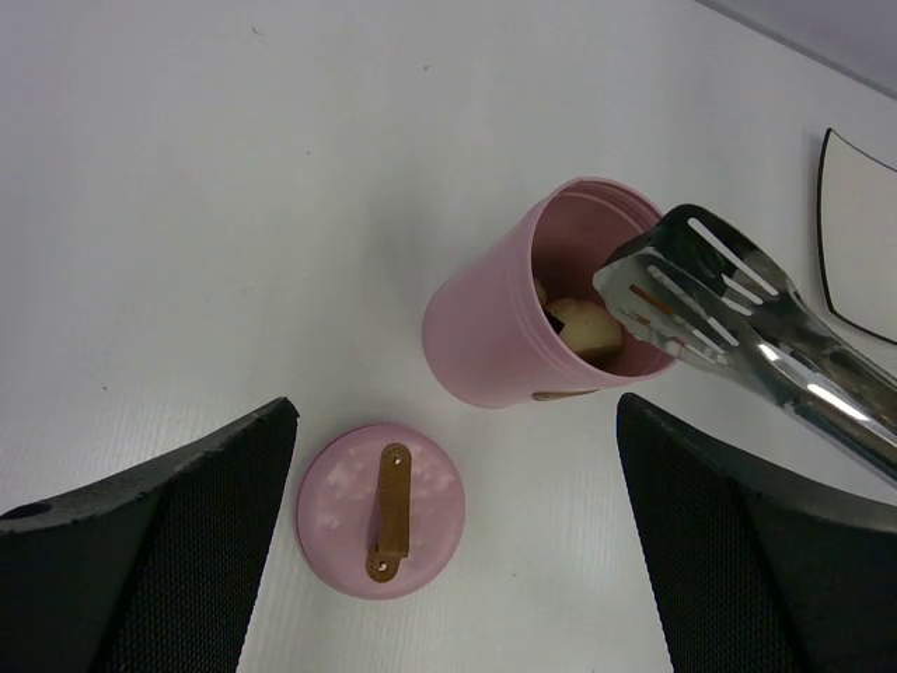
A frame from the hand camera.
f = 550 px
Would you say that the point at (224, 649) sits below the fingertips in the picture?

yes

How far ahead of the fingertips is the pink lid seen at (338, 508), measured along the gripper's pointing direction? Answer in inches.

2.0 inches

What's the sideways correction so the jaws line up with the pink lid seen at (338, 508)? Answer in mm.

left 69 millimeters

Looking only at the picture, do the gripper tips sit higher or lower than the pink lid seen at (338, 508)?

higher

